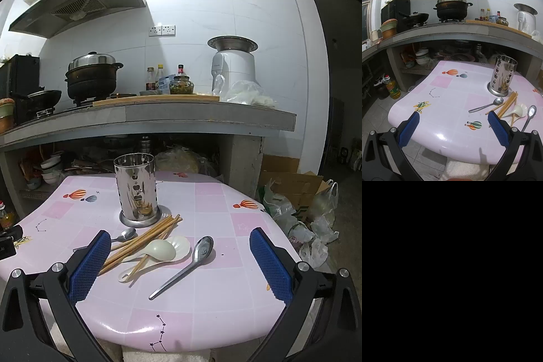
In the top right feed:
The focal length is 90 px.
Which one's nearer, the pink table @ (453, 90) or the oil bottle @ (392, 89)?
(A) the pink table
(B) the oil bottle
A
Which one's nearer, the surface at (463, 56) or the perforated steel utensil holder @ (504, 75)?
(A) the surface at (463, 56)
(B) the perforated steel utensil holder @ (504, 75)
B
Which one's nearer, the metal spoon @ (486, 105) or the surface at (400, 121)?
(A) the metal spoon @ (486, 105)
(B) the surface at (400, 121)
B
Which one's nearer, the surface at (381, 101) or the surface at (515, 47)?
(A) the surface at (381, 101)
(B) the surface at (515, 47)
B
Which one's nearer, the surface at (399, 80) or the surface at (411, 150)?
(A) the surface at (399, 80)
(B) the surface at (411, 150)
B
What is the depth value of the surface at (402, 123)?
(A) 5.1 cm
(B) 7.8 cm
B
how far is the surface at (515, 47) from the perforated steel utensil holder @ (504, 75) in real life
(A) 31.6 cm
(B) 52.0 cm
(C) 85.8 cm
(D) 141.4 cm
A
